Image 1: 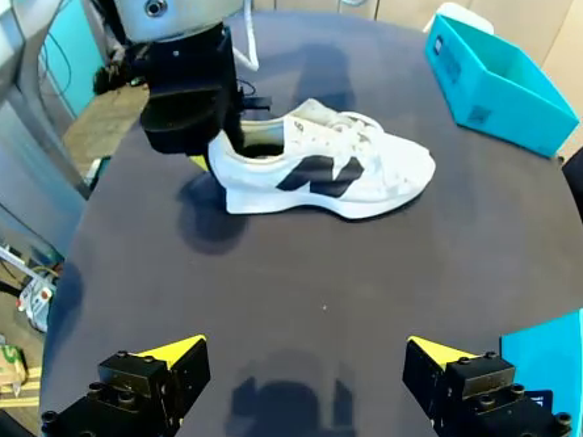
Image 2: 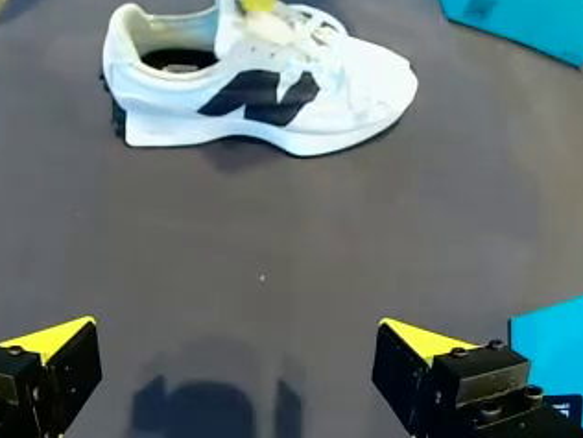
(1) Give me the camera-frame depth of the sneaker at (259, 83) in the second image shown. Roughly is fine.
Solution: 29 cm
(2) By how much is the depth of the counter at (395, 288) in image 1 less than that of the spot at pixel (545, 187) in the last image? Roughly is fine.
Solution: 9 cm
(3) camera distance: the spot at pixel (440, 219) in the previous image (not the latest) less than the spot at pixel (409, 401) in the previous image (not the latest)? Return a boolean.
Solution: false
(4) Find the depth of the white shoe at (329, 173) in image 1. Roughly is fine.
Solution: 31 cm
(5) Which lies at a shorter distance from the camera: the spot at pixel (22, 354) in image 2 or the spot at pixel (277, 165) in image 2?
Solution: the spot at pixel (22, 354) in image 2
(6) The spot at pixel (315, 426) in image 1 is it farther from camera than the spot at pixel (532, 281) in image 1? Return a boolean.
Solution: false
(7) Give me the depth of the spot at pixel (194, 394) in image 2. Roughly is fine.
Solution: 27 cm
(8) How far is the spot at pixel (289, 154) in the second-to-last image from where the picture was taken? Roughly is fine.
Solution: 30 cm
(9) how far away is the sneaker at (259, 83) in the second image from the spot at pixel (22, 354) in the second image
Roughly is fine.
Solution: 26 cm
